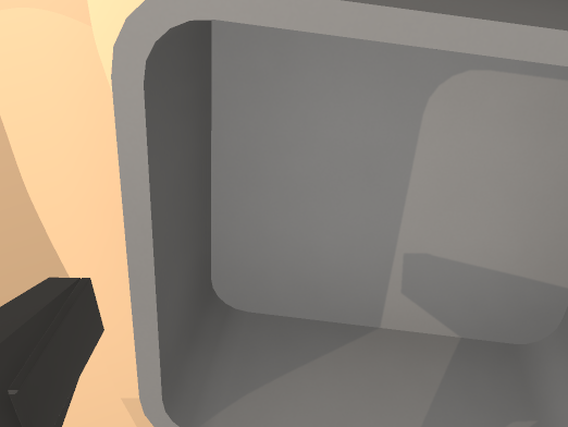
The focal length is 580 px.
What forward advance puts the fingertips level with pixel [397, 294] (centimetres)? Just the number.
6
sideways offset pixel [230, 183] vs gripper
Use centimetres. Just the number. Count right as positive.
-3
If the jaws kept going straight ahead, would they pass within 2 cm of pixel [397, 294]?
No
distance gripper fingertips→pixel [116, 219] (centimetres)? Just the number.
10
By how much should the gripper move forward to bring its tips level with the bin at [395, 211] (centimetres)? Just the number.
6
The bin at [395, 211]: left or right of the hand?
right
